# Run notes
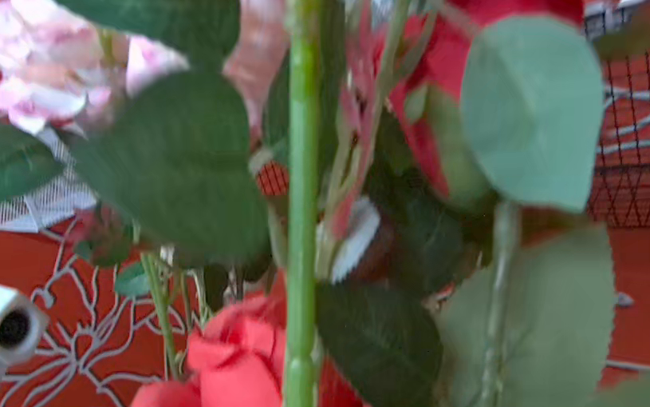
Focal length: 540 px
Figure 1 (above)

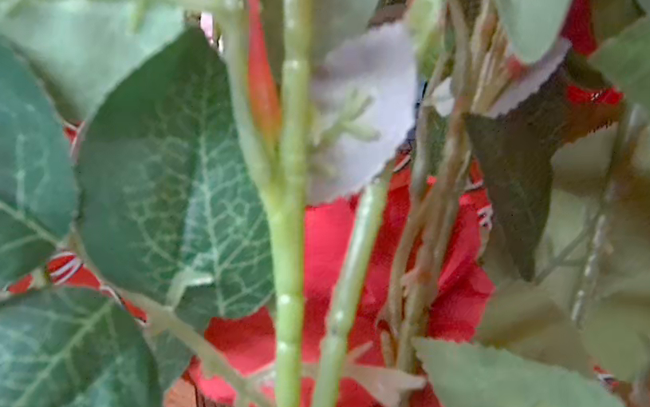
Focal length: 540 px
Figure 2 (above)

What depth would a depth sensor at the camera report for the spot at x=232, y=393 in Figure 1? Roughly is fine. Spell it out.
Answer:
Fourteen centimetres.
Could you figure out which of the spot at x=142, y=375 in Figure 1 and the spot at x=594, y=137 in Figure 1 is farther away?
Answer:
The spot at x=142, y=375 in Figure 1.
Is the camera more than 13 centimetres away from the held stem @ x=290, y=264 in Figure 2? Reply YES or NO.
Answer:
NO.
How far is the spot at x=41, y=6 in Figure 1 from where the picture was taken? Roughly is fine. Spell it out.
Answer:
Eighteen centimetres.
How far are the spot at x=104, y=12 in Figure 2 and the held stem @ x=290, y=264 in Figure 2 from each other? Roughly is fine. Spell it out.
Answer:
Four centimetres.
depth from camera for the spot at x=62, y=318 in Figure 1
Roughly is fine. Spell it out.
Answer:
Seventy-four centimetres.
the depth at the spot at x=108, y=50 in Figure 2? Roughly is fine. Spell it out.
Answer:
Eight centimetres.
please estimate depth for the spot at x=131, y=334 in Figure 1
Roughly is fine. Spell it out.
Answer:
Eighty-two centimetres.
